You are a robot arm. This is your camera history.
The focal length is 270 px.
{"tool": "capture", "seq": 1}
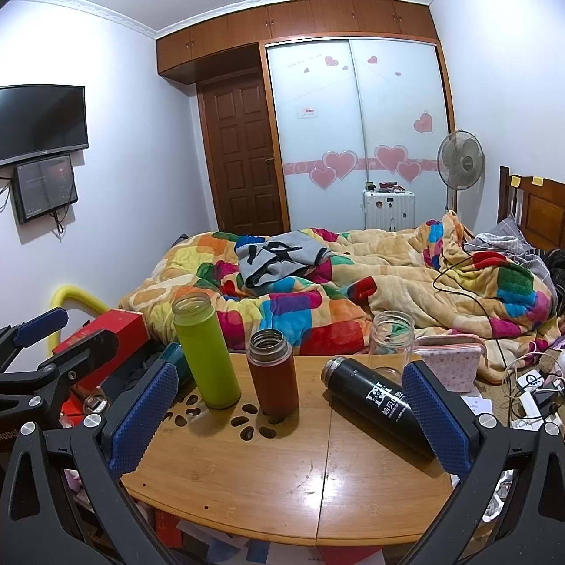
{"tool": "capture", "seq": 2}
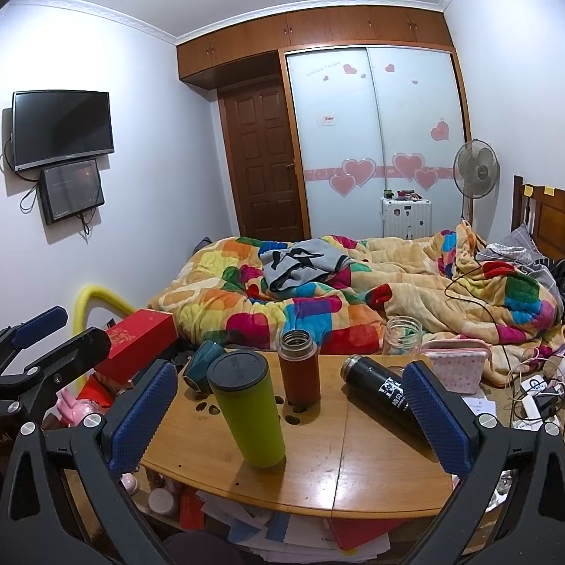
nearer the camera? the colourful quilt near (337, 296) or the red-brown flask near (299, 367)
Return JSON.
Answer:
{"answer": "red-brown flask"}
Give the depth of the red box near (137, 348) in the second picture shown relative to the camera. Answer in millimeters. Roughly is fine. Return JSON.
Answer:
{"answer_mm": 651}
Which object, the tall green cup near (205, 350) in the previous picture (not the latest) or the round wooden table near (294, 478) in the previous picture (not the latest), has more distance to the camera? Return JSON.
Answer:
{"answer": "tall green cup"}
